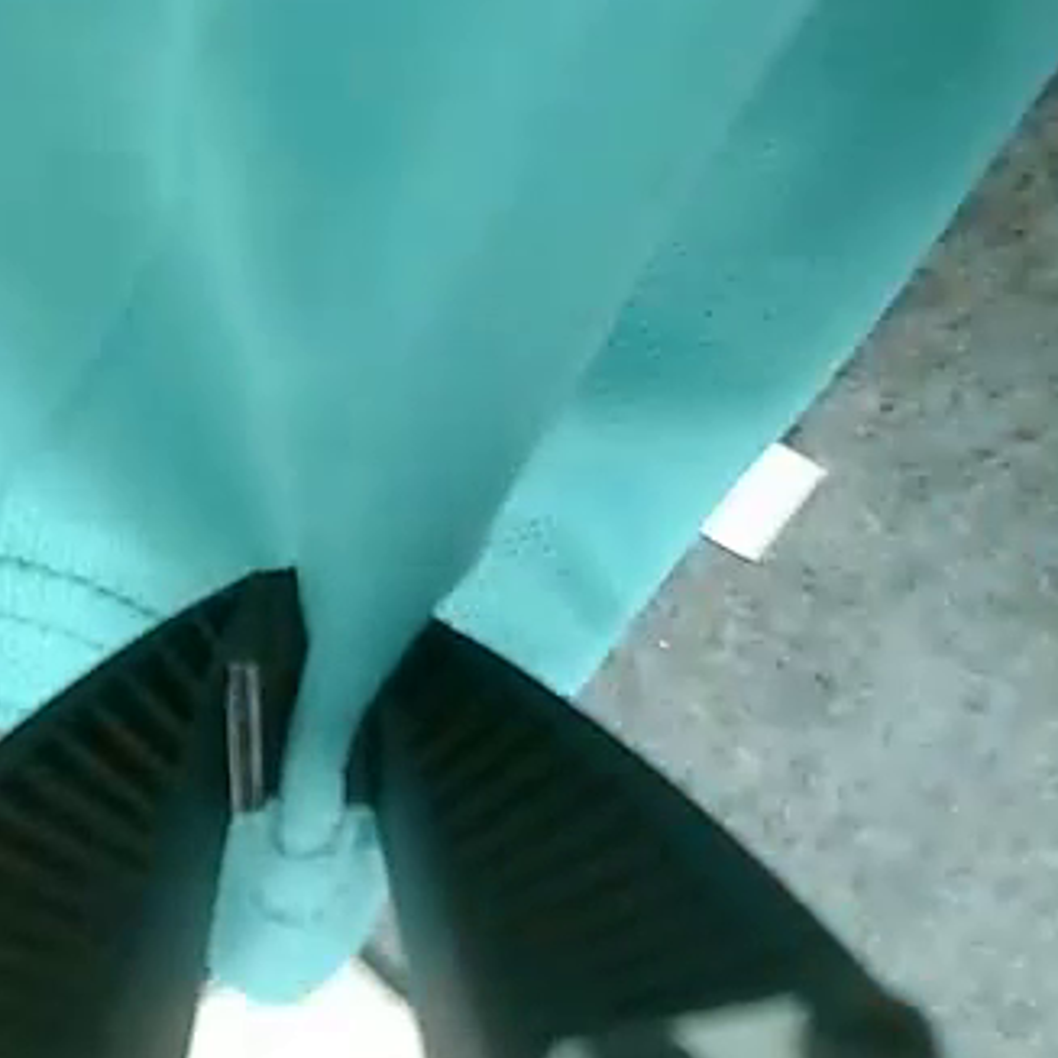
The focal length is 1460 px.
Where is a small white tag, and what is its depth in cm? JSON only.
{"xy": [749, 519], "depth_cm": 17.1}
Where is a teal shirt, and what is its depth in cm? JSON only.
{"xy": [59, 108], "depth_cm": 13.2}
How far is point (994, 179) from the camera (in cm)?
15.6
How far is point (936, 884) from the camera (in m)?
0.203
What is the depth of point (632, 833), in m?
0.098
